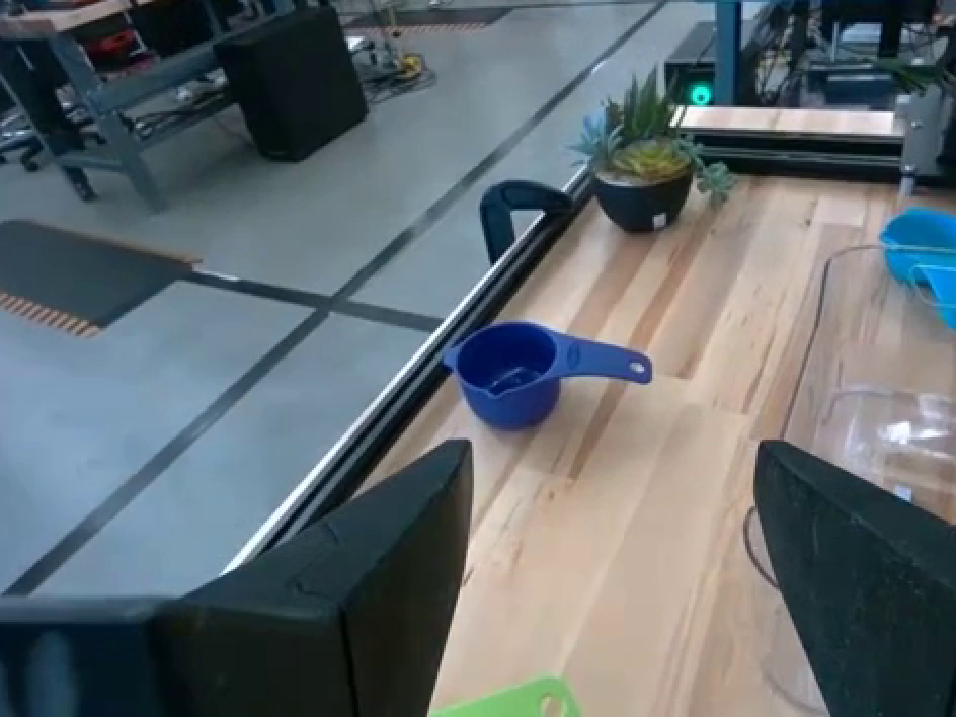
Question: What depth does the camera see the dark blue-purple cup at pixel (511,361) at?
Answer: 503 mm

Question: left or right to line up w/ the dark blue-purple cup at pixel (511,361)?
Answer: left

